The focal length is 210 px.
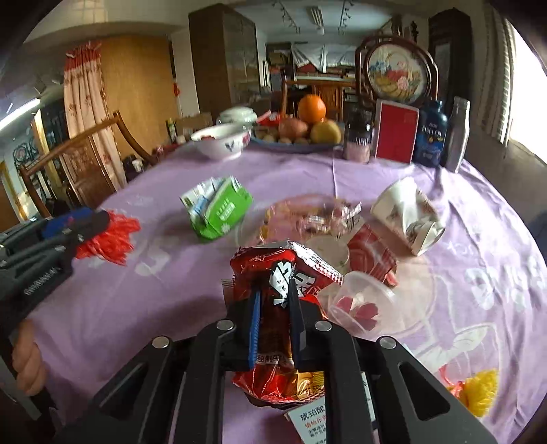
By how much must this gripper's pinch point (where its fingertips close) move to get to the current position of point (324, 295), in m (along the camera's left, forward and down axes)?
(-0.042, 0.043, 0.018)

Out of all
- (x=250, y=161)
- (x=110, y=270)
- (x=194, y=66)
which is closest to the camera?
(x=110, y=270)

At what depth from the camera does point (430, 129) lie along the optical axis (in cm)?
35.9

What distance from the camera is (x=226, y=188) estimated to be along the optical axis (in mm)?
231

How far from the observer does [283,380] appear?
0.091 metres

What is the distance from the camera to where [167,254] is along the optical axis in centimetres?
23.6

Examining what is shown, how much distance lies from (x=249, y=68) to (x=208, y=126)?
4.012 ft

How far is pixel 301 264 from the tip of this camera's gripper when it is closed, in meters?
0.023

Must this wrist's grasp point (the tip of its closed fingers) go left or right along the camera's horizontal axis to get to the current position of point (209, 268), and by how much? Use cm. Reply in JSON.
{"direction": "left", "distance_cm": 7.2}

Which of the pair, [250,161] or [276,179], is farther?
[250,161]

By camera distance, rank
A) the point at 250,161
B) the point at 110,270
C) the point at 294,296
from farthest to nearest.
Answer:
1. the point at 250,161
2. the point at 110,270
3. the point at 294,296

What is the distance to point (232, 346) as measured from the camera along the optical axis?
7.1 centimetres

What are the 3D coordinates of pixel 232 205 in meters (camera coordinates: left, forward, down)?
(0.052, 0.249, -0.034)

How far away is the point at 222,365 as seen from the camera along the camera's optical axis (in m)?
0.063

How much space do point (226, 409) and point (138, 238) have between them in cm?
25.9

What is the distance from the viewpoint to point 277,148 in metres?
0.473

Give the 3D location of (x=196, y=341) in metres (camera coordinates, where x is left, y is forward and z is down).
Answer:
(0.029, 0.067, 0.040)

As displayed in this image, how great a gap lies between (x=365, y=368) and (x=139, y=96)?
7.828 feet

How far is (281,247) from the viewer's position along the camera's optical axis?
13.1 centimetres

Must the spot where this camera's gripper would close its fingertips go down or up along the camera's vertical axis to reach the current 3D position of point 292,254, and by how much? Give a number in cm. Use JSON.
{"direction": "up", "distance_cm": 2.3}

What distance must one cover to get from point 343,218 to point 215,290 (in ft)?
0.459

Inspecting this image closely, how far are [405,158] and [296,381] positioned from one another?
1.696ft

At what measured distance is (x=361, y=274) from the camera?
0.151 metres

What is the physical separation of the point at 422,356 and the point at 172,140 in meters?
2.588

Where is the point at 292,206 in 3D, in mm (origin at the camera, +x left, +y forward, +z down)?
(-17, 202, -26)

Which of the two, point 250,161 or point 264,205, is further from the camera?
point 250,161

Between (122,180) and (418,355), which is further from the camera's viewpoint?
(122,180)
